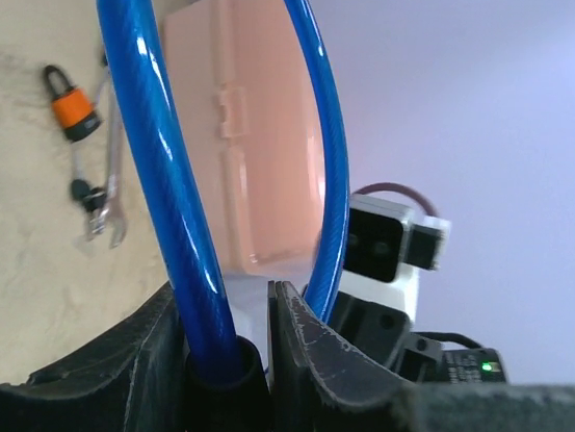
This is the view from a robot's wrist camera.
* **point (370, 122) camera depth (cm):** 78.0
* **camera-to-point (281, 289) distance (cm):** 12.6
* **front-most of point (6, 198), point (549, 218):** point (6, 198)
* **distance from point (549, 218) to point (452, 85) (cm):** 25.5
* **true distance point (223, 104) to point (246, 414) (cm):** 53.1
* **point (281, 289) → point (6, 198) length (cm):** 32.2
